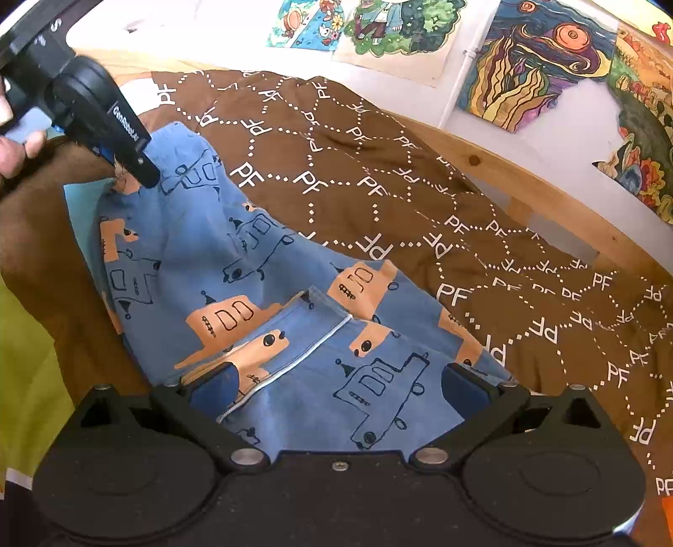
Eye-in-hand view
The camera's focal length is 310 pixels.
In terms of distance to the camera, which is greater: pixel (485, 302) or pixel (327, 381)? My answer is pixel (485, 302).
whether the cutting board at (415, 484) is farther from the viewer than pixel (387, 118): The camera can't see the cutting board from here.
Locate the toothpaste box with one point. I can't spot any toothpaste box.
